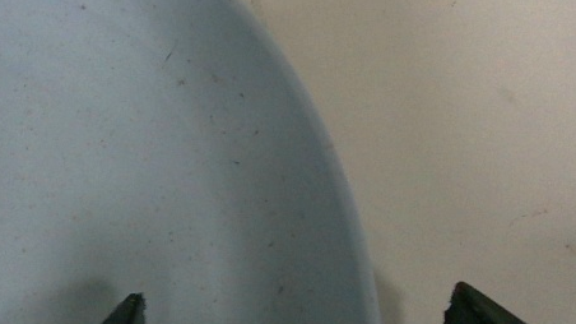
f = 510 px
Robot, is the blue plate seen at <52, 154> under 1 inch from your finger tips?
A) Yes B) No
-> B
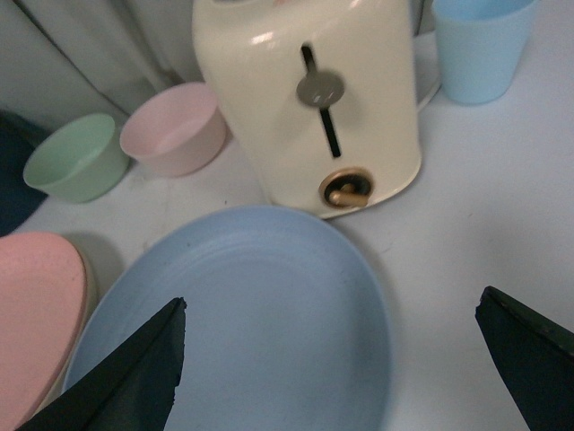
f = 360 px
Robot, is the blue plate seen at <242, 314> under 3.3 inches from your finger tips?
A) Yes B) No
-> B
